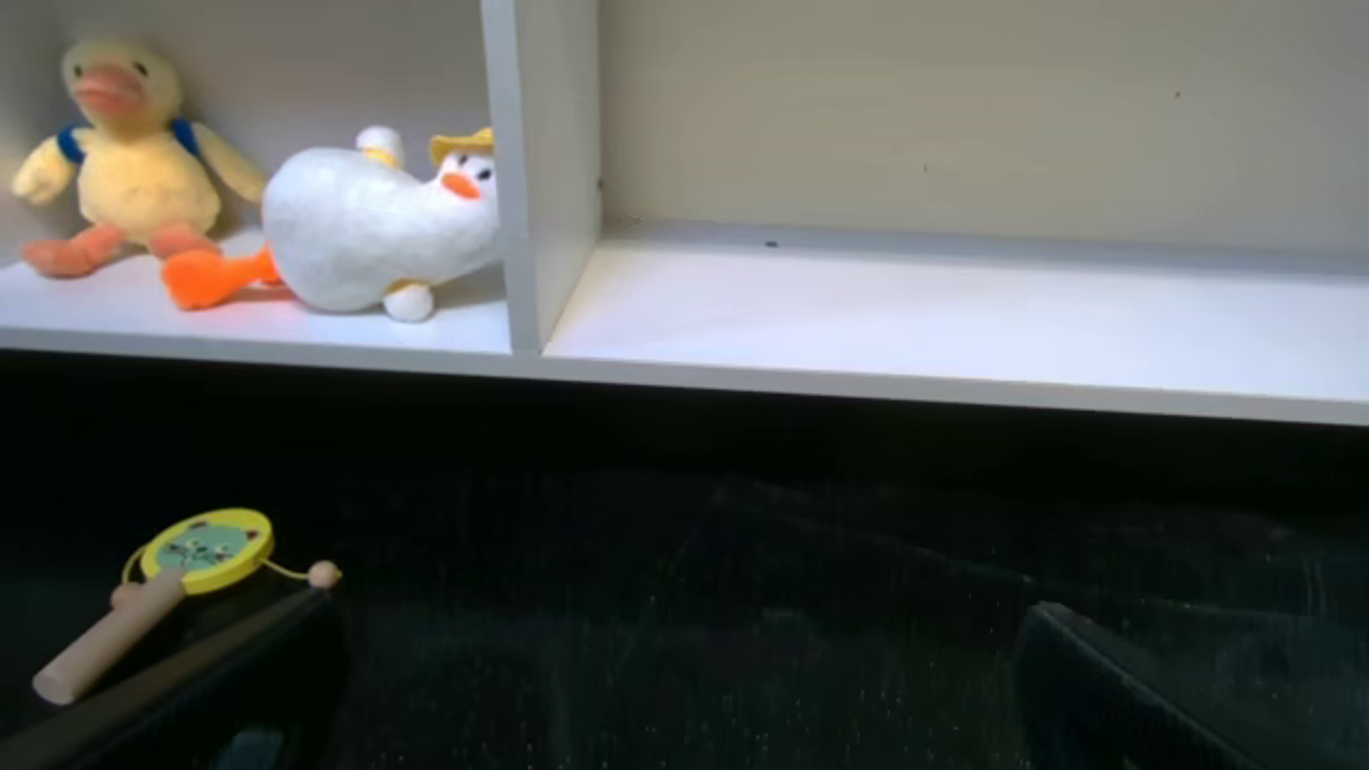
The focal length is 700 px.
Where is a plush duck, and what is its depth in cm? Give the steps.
Pixel: (377, 234)
Edge pixels: (330, 148), (330, 311)
Apparent span = 311 - 148 = 163 px
True span: about 7.5 cm
Depth = focal length * true span / apparent span = 700 * 7.5 / 163 = 32.2 cm
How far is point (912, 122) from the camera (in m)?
0.435
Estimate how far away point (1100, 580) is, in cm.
32.3
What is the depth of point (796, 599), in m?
0.311
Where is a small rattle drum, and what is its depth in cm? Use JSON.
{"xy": [206, 555], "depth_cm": 30.3}
